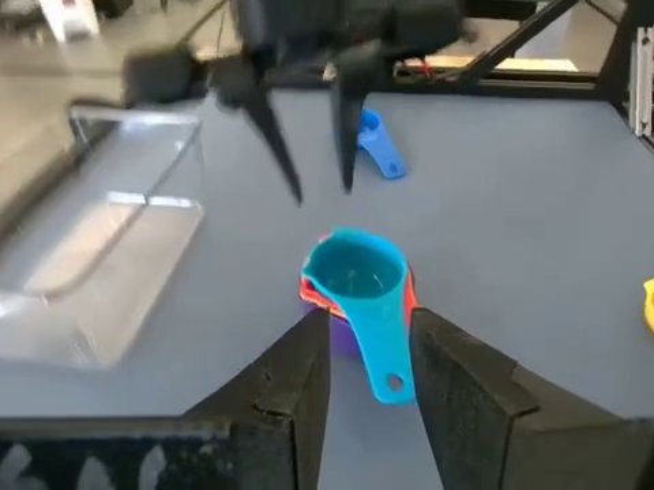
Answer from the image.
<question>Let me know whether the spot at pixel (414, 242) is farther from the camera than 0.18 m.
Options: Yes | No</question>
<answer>Yes</answer>
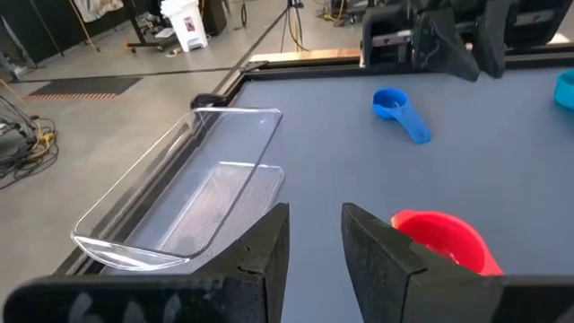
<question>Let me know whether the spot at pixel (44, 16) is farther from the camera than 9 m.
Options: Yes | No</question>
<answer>No</answer>
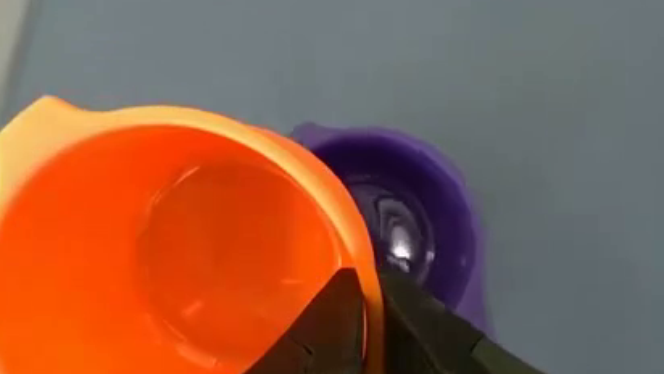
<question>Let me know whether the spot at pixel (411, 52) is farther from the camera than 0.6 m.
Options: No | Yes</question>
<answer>No</answer>
